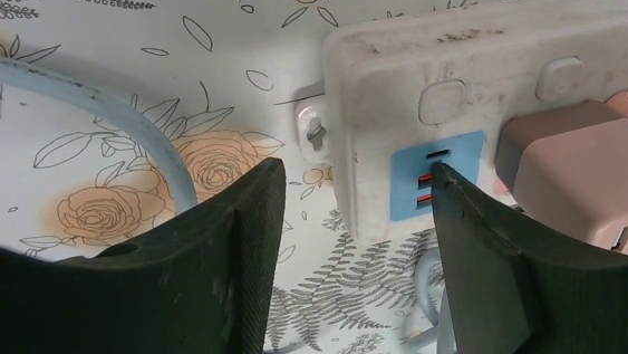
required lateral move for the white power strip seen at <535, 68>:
Right.
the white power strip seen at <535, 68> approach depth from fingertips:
0.018 m.
